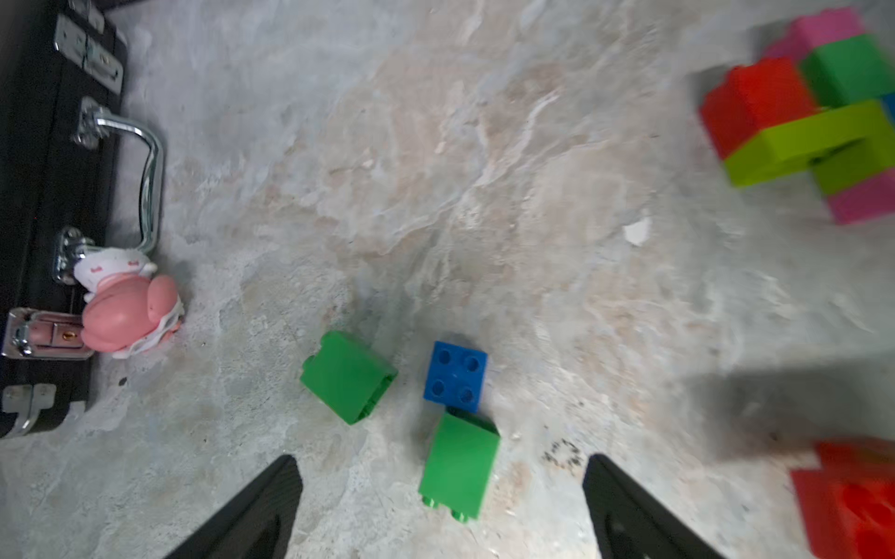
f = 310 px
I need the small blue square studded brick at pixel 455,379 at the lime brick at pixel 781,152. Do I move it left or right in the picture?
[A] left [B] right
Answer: B
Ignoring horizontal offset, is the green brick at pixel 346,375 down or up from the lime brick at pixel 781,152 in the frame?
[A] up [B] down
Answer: B
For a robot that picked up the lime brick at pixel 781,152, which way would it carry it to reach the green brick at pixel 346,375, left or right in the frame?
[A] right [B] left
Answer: B
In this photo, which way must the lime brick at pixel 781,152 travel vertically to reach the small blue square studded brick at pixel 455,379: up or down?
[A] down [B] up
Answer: A
